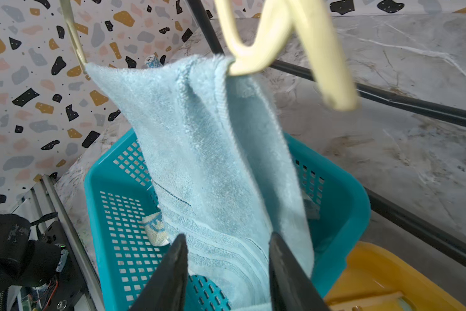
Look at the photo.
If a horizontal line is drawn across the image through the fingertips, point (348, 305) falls below it.
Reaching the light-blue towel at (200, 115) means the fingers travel 17 millimetres left, 39 millimetres up and 45 millimetres forward.
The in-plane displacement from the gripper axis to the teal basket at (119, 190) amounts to 199 millimetres left and 179 millimetres down.
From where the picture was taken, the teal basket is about 377 millimetres away.
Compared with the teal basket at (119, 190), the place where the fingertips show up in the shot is lower.
